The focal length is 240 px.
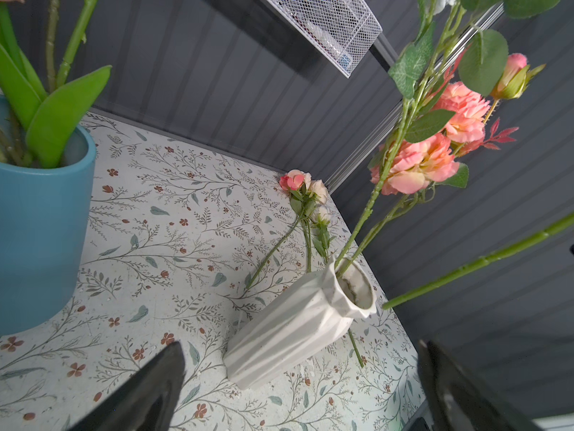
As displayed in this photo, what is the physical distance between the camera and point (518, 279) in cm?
57.2

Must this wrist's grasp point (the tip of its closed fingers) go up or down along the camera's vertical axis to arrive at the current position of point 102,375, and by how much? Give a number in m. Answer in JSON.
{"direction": "down", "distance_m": 0.119}

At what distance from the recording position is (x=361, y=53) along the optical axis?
1.769 ft

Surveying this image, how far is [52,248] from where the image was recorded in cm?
21.3

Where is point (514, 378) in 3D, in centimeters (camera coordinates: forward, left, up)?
(56.2, -56.9, -37.9)

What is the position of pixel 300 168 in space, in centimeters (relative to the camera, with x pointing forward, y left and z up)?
(92.9, -5.7, 16.9)

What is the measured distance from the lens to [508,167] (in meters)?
0.61

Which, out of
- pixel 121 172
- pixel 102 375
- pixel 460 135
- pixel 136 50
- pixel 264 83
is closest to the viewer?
pixel 460 135

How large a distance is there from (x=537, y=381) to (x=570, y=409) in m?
0.06

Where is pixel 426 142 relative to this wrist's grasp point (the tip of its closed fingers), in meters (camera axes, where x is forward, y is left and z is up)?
(0.116, -0.120, 0.112)

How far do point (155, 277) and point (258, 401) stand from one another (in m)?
0.23

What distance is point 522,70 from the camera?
195 mm

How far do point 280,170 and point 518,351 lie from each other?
0.82m

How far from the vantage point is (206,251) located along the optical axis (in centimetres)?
46.9

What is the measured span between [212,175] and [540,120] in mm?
839

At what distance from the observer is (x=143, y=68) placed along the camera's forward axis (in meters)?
0.52

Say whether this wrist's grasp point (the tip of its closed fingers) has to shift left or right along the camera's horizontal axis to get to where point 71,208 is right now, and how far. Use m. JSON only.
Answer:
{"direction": "left", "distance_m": 0.173}

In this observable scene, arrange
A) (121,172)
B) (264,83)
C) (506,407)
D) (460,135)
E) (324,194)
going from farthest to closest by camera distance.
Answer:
(324,194) > (264,83) > (121,172) > (460,135) > (506,407)

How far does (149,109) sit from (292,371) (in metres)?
0.61

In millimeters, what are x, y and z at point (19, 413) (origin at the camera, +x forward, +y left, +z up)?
(242, 248, -172)

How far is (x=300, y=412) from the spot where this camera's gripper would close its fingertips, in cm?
38.5

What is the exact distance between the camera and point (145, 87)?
21.58 inches

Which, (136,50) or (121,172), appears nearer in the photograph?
(121,172)

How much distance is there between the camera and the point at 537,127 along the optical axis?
0.57 metres

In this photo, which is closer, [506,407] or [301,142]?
[506,407]

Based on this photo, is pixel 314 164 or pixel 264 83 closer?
pixel 264 83

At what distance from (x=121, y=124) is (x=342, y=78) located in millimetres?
566
